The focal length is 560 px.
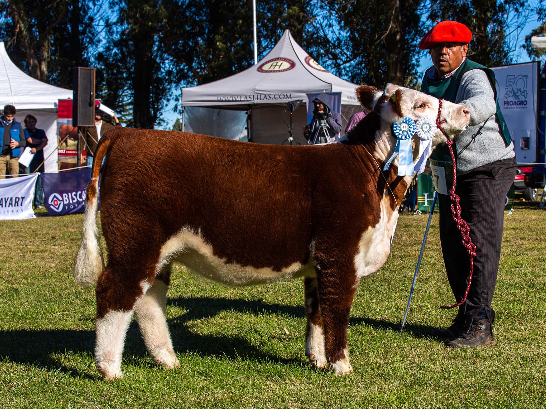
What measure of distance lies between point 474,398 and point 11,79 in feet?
53.5

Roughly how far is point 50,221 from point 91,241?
8.53 meters

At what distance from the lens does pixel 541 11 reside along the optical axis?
81.6 feet

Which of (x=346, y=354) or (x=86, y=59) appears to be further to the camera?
(x=86, y=59)

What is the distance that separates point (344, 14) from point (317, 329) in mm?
23179

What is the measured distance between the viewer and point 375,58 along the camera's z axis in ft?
85.6

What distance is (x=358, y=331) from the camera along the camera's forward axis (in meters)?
4.61

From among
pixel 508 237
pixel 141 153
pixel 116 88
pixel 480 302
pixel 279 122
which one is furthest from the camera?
pixel 116 88

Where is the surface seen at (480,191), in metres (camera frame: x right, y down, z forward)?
(1.58, -0.10, 4.26)

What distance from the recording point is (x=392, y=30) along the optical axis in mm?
23640

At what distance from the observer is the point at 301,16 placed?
89.6 feet

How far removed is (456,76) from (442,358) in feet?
6.77

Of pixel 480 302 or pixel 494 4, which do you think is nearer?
pixel 480 302

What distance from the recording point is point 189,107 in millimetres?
19921

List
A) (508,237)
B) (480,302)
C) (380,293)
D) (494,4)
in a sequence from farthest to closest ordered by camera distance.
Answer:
(494,4)
(508,237)
(380,293)
(480,302)

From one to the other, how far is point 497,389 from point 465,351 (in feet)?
2.33

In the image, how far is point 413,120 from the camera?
3.54 metres

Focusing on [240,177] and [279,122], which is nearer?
[240,177]

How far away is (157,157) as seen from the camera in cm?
338

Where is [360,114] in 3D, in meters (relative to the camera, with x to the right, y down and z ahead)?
(1.59, -1.63, 10.24)

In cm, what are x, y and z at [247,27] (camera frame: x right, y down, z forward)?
(-122, -861, 2742)

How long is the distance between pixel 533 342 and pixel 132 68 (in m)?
31.7

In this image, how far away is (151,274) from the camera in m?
3.41
